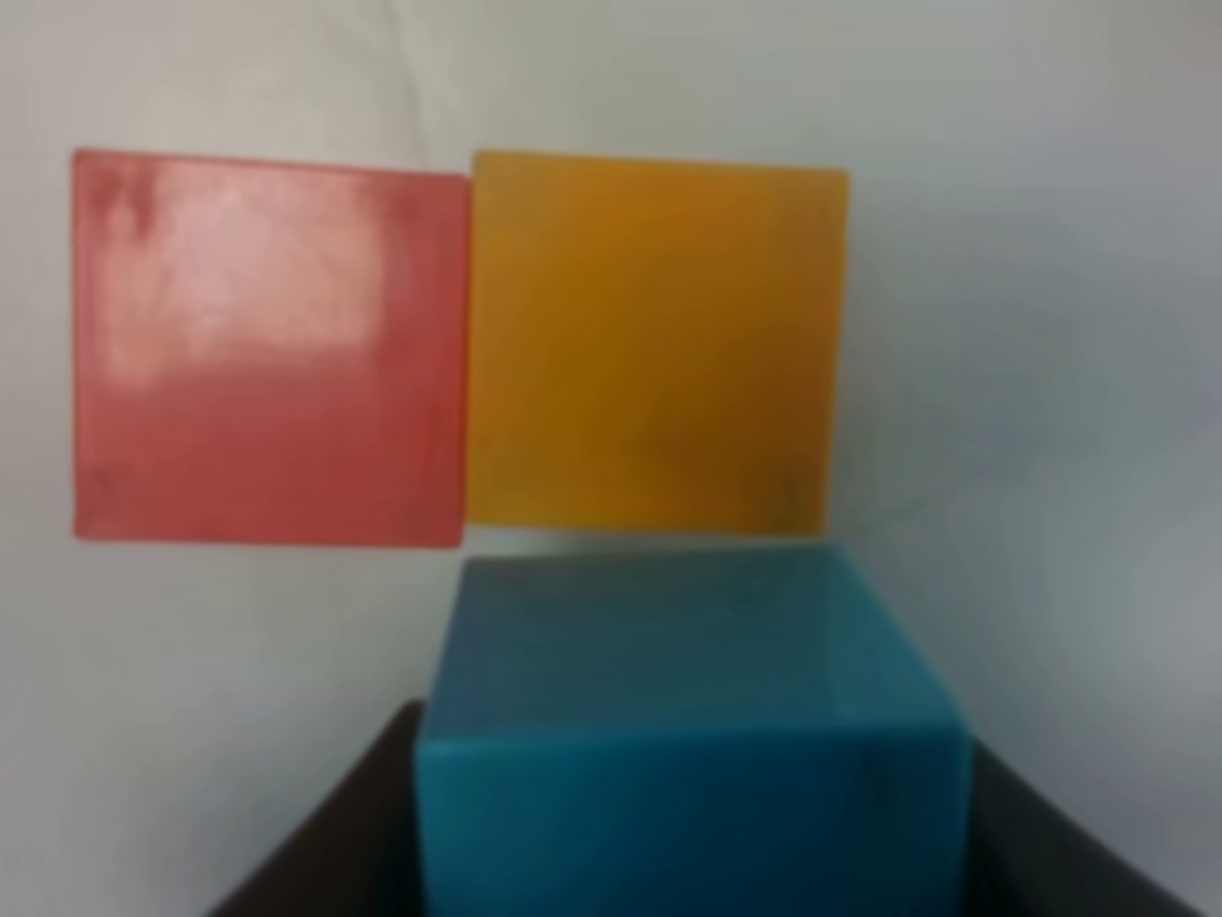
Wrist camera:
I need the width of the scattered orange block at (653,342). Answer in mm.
Approximately 40 mm.
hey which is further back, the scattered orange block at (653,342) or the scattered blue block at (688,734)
It's the scattered orange block.
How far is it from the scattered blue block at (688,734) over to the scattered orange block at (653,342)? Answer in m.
0.048 m or so.
